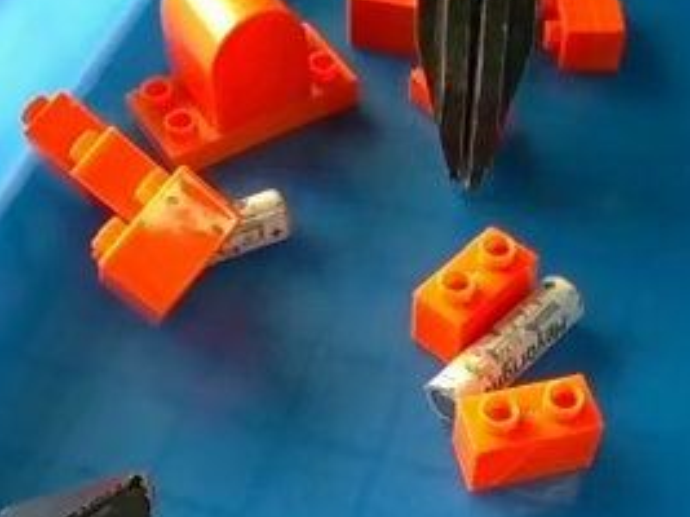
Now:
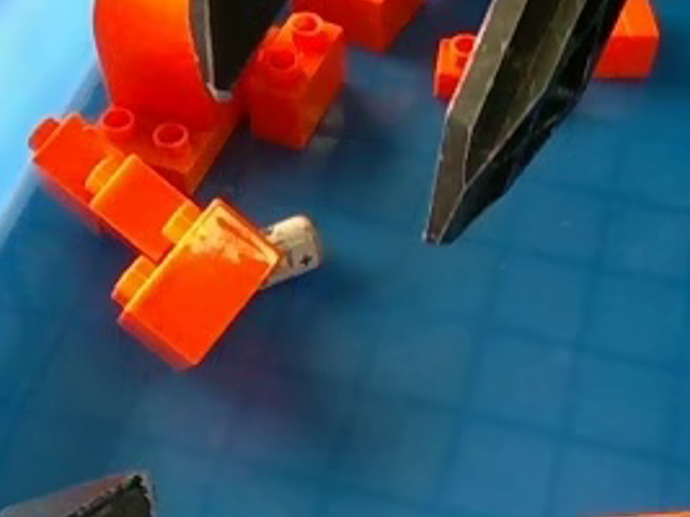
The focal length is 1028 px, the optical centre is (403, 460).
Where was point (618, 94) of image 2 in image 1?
[586, 87]
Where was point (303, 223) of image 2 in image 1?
[275, 197]
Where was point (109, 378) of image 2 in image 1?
[93, 330]
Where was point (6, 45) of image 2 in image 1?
[17, 27]
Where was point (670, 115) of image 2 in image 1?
[638, 107]
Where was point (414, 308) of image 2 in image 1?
[377, 277]
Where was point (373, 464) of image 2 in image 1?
[326, 414]
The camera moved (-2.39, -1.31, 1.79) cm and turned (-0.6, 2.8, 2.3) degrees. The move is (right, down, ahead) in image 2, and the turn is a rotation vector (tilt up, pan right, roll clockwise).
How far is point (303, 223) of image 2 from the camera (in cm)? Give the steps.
Same point in image 1: (275, 197)
Lens distortion: small
Without the rotation = (275, 197) rotated by (0.6, -2.8, -2.3) degrees = (212, 190)
Shift in x = 212 - 303 = -91 px
Pixels from centre = 212 - 403 = -191 px
Depth = (focal length · move right - pixels from centre · move ahead) / shift = (1028 · (-2.39) - (-191) · 1.79) / (-91) = (-2456.92 - (-341.89)) / (-91) = -2115.03 / (-91) = 23.2 cm
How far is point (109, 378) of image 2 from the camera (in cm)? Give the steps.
Same point in image 1: (93, 330)
Lens distortion: small
Without the rotation = (93, 330) rotated by (0.6, -2.8, -2.3) degrees = (32, 331)
Shift in x = 32 - 109 = -77 px
Pixels from centre = 32 - 403 = -371 px
Depth = (focal length · move right - pixels from centre · move ahead) / shift = (1028 · (-2.39) - (-371) · 1.79) / (-77) = (-2456.92 - (-664.09)) / (-77) = -1792.83 / (-77) = 23.3 cm
